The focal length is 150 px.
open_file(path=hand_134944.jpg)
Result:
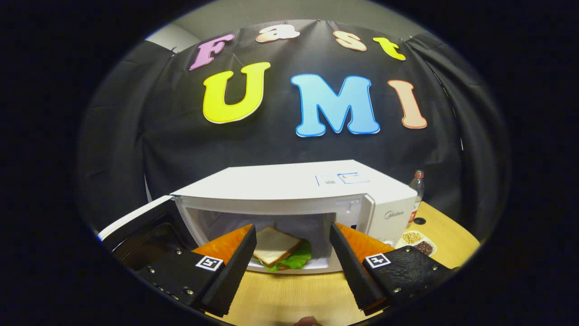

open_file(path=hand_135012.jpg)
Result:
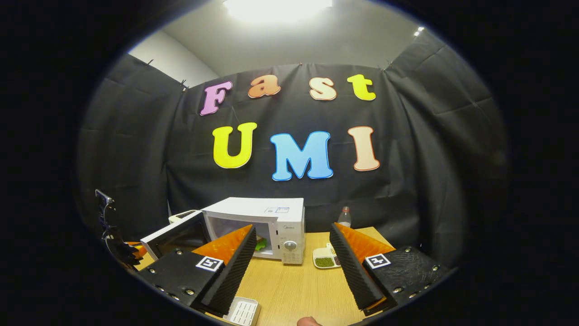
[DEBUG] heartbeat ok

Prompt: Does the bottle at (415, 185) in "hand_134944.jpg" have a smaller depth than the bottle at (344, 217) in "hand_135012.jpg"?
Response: yes

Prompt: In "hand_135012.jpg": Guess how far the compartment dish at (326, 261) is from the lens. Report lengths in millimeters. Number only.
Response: 435

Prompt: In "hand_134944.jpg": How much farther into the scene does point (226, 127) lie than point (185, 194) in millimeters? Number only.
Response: 311

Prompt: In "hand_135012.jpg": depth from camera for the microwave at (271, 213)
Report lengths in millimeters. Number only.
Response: 492

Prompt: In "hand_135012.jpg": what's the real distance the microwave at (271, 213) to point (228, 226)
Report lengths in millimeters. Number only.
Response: 238

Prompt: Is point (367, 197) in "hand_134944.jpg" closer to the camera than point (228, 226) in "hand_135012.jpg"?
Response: yes

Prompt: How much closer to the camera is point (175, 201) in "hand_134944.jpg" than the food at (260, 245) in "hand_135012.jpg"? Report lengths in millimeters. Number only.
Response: 332

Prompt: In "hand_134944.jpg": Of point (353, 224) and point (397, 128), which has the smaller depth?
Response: point (353, 224)

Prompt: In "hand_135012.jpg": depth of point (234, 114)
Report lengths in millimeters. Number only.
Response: 863

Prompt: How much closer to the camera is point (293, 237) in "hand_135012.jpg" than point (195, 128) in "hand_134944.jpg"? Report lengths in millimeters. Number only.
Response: 93

